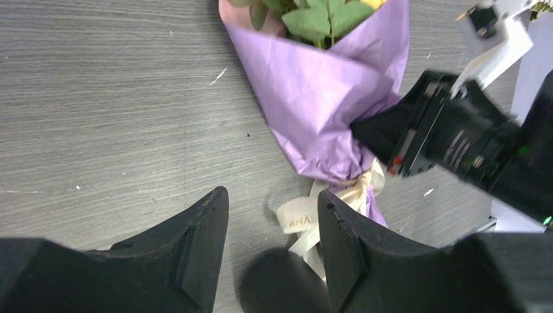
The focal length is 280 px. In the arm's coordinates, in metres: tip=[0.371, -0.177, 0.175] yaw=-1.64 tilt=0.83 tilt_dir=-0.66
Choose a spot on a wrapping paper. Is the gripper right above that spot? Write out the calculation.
Wrapping paper: at (321, 88)
Where the gripper would land: (191, 148)
Error right in the picture ≈ 0.098 m
Error up in the picture ≈ 0.057 m
Picture right, in the arm's axes = (cos(yaw), sin(yaw)) = (cos(-1.64), sin(-1.64)) = (-0.069, -0.998)
Picture up, in the arm's axes = (-sin(yaw), cos(yaw)) = (0.998, -0.069)
Move = error right · picture right + error up · picture up = 0.098 · (-0.069, -0.998) + 0.057 · (0.998, -0.069) = (0.050, -0.102) m
Target = tip + move = (0.371, -0.177) + (0.050, -0.102) = (0.421, -0.279) m
Length of the move = √(0.050² + (-0.102)²) = 0.114 m
Lined up (within 0.02 m)? 0.114 ≥ 0.02, so no
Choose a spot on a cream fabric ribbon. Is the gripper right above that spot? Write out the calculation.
Cream fabric ribbon: at (296, 212)
Where the gripper would land: (191, 148)
Error right in the picture ≈ 0.121 m
Error up in the picture ≈ -0.092 m
Picture right, in the arm's axes = (cos(yaw), sin(yaw)) = (cos(-1.64), sin(-1.64)) = (-0.069, -0.998)
Picture up, in the arm's axes = (-sin(yaw), cos(yaw)) = (0.998, -0.069)
Move = error right · picture right + error up · picture up = 0.121 · (-0.069, -0.998) + (-0.092) · (0.998, -0.069) = (-0.100, -0.114) m
Target = tip + move = (0.371, -0.177) + (-0.100, -0.114) = (0.271, -0.291) m
Length of the move = √((-0.100)² + (-0.114)²) = 0.152 m
Lined up (within 0.02 m)? 0.152 ≥ 0.02, so no
